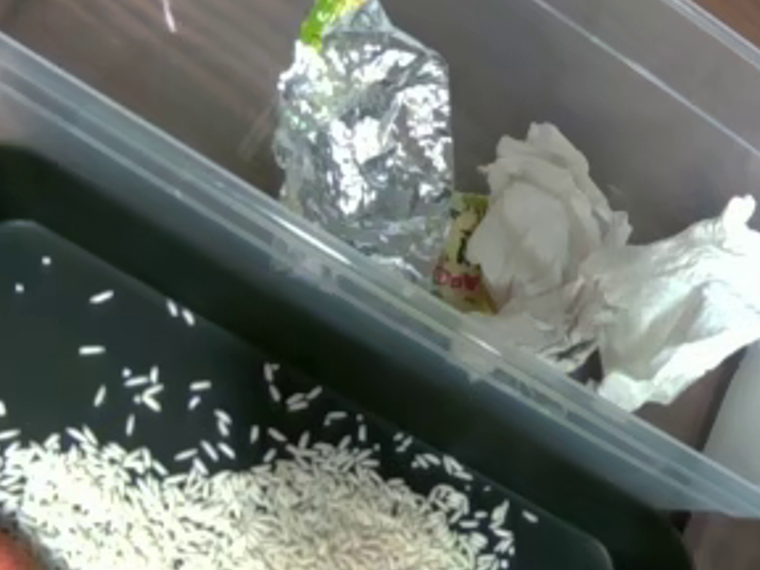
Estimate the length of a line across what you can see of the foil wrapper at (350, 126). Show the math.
Physical size ≈ 5.8 cm
Opposite edges: (278, 126), (449, 126)
Size in the image = 449 - 278 = 171 px
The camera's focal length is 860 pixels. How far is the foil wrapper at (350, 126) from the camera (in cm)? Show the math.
Distance = focal length × physical size / size in the image = 860 × 5.8 / 171 = 29.2 cm
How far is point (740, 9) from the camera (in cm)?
40.4
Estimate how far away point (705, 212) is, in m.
0.331
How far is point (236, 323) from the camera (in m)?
0.287
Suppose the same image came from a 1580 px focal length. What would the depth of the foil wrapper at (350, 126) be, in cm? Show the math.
Distance = focal length × physical size / size in the image = 1580 × 5.8 / 171 = 53.6 cm
